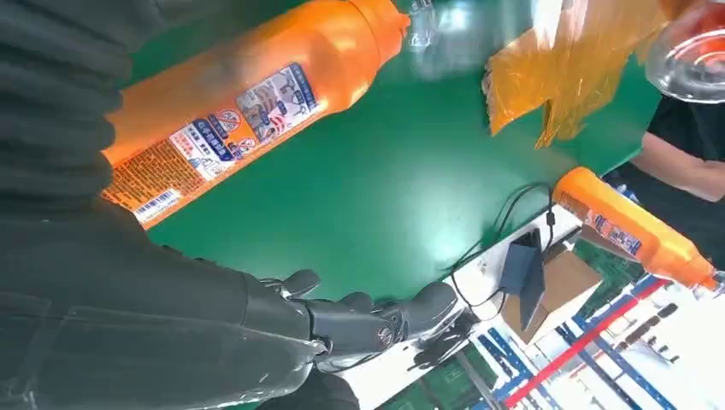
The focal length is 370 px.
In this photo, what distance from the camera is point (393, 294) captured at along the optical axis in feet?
2.337

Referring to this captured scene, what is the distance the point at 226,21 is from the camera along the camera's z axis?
0.911 ft

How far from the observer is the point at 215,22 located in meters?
0.275

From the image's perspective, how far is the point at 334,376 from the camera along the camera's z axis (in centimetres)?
80.4

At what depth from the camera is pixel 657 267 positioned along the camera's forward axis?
0.624 meters

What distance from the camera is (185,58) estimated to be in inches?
11.04

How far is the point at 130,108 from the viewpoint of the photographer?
0.733 feet

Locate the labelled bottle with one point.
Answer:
(257, 95)
